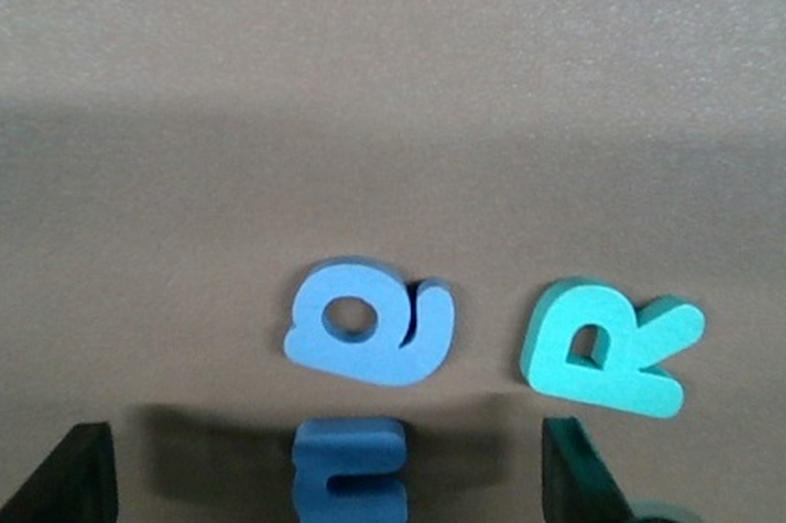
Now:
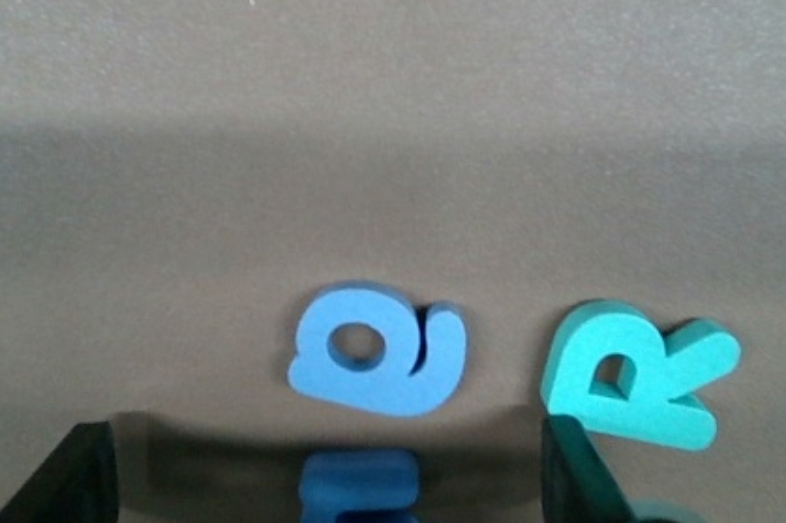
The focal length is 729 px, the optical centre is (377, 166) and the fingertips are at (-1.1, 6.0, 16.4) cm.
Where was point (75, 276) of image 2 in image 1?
[79, 248]
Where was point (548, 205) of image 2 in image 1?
[534, 187]
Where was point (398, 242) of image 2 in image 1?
[391, 221]
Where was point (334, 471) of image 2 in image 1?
[326, 437]
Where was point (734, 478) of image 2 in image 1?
[700, 446]
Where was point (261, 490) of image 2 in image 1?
[256, 458]
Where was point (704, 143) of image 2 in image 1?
[683, 132]
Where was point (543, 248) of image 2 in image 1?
[528, 228]
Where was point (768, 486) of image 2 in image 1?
[731, 454]
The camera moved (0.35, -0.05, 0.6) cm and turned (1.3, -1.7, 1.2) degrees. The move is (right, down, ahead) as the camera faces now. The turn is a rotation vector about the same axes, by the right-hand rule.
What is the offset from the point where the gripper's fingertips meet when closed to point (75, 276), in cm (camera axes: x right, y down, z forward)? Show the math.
In image 1: (79, 248)
Lens distortion: small
Without the rotation = (79, 248) rotated by (-1.3, 1.7, -1.2) degrees = (105, 270)
Disparity in x = 105 - 75 = 30 px
Pixels from centre = 105 - 377 = -272 px
Depth = (focal length * move right - pixels from centre * move ahead) / disparity = (729 * 0.35 - (-272) * 0.6) / 30 = (255.15 - (-163.2)) / 30 = 418.35 / 30 = 13.9 cm
Right of the camera = (x - centre x) * depth / focal length = (75 - 377) * 13.9 / 729 = -5.8 cm
Down from the camera = (y - centre y) * depth / focal length = (276 - 166) * 13.9 / 729 = 2.1 cm
From the fingertips = (right, down, depth) - fingertips = (-5.8, 2.1, 13.9) - (-1.1, 6.0, 16.4) = (-4.7, -3.9, -2.5) cm
Would the fingertips close on that exact spot? no
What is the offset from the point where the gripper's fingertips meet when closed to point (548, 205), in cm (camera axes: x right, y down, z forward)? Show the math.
In image 1: (534, 187)
Lens distortion: small, but the shift is too small to rely on once the turn is undone
Estimated depth: about 14.5 cm
Right of the camera = (x - centre x) * depth / focal length = (548 - 377) * 14.5 / 729 = 3.4 cm
Down from the camera = (y - centre y) * depth / focal length = (205 - 166) * 14.5 / 729 = 0.8 cm
From the fingertips = (right, down, depth) - fingertips = (3.4, 0.8, 14.5) - (-1.1, 6.0, 16.4) = (4.5, -5.2, -1.9) cm
Would the fingertips close on that exact spot? no
